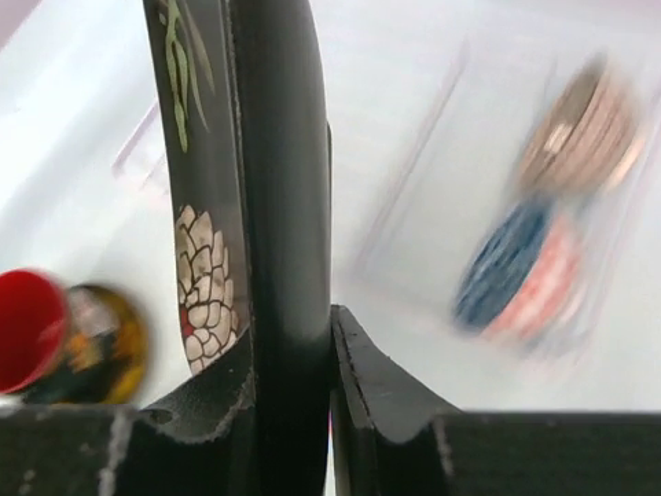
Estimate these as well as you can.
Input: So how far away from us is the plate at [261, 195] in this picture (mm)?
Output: 86mm
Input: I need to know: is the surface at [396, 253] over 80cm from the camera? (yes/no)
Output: No
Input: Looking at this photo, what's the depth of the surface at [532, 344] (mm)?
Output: 455mm
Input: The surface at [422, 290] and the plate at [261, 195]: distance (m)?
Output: 0.416m
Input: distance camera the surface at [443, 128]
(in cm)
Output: 55.4cm
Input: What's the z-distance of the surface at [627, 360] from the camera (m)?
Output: 0.437m
